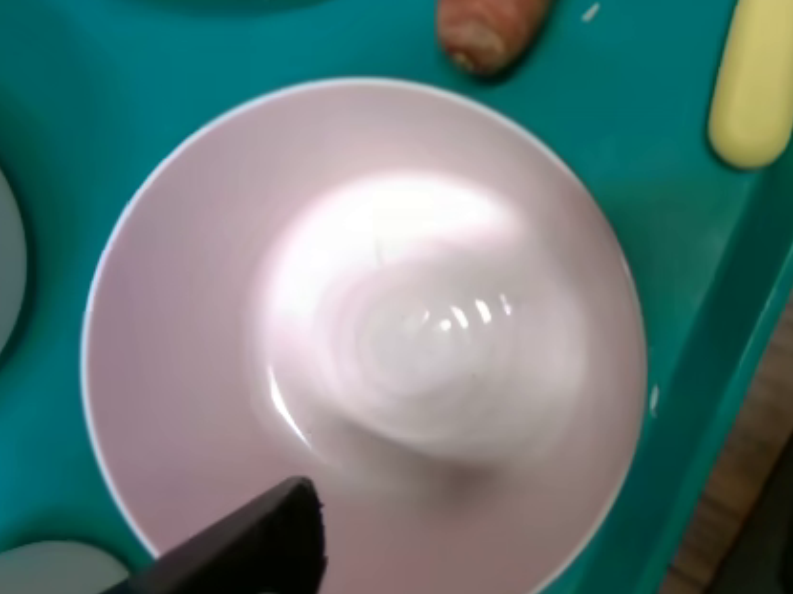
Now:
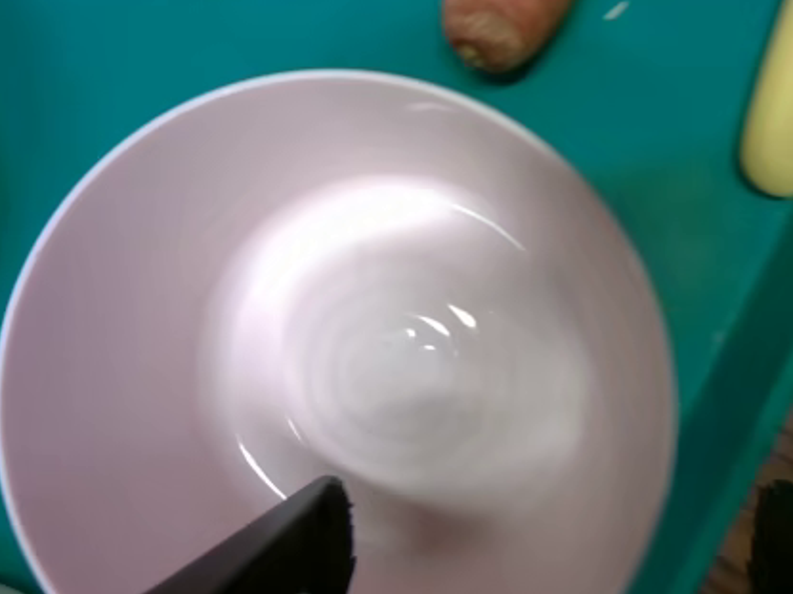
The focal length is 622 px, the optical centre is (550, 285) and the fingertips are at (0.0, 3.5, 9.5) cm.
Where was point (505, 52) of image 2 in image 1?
[491, 56]
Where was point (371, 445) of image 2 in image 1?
[400, 415]
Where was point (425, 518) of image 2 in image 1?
[444, 470]
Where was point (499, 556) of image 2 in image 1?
[504, 498]
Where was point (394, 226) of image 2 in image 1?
[409, 217]
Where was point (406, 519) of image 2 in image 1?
[428, 472]
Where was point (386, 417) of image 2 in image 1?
[412, 390]
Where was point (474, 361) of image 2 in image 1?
[484, 338]
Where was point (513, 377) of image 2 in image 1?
[517, 349]
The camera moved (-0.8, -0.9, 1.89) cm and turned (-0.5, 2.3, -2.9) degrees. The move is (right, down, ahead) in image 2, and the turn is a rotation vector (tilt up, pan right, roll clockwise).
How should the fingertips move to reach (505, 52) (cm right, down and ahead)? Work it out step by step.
Match in image 1: (491, 56)
Lens distortion: small
With the camera's turn undone = (491, 56) rotated by (0.5, -2.3, 2.9) degrees = (477, 45)
Parallax in x = 477 - 505 = -28 px
Pixels from centre = 477 - 550 = -73 px
Depth = (focal length * move right - pixels from centre * move ahead) / parallax = (622 * (-0.8) - (-73) * 1.89) / (-28) = (-497.6 - (-137.97)) / (-28) = -359.63 / (-28) = 12.8 cm
Right of the camera = (x - centre x) * depth / focal length = (505 - 550) * 12.8 / 622 = -0.9 cm
Down from the camera = (y - centre y) * depth / focal length = (52 - 285) * 12.8 / 622 = -4.8 cm
From the fingertips = (right, down, depth) - fingertips = (-0.9, -4.8, 12.8) - (0.0, 3.5, 9.5) = (-0.9, -8.3, 3.3) cm
Would closing now pinch that exact spot? no
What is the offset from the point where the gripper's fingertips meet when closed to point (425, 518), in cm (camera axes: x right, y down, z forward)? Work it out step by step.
Match in image 1: (444, 470)
Lens distortion: small
With the camera's turn undone = (444, 470) rotated by (0.5, -2.3, 2.9) degrees = (409, 459)
Parallax in y = 459 - 518 = -59 px
Pixels from centre = 459 - 285 = 174 px
Depth = (focal length * move down - pixels from centre * move ahead) / parallax = (622 * (-0.9) - 174 * 1.89) / (-59) = (-559.8 - 328.86) / (-59) = -888.66 / (-59) = 15.1 cm
Right of the camera = (x - centre x) * depth / focal length = (425 - 550) * 15.1 / 622 = -3.0 cm
Down from the camera = (y - centre y) * depth / focal length = (518 - 285) * 15.1 / 622 = 5.7 cm
From the fingertips = (right, down, depth) - fingertips = (-3.0, 5.7, 15.1) - (0.0, 3.5, 9.5) = (-3.0, 2.2, 5.6) cm
Would closing now pinch that exact spot? no
